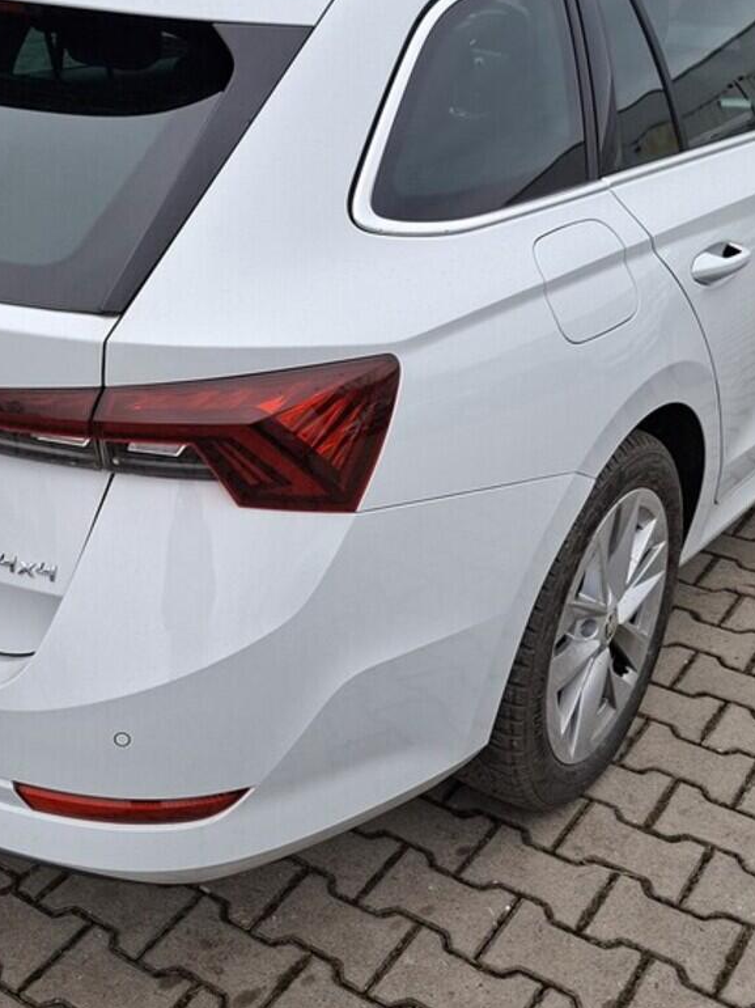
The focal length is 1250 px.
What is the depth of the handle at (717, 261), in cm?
200.2
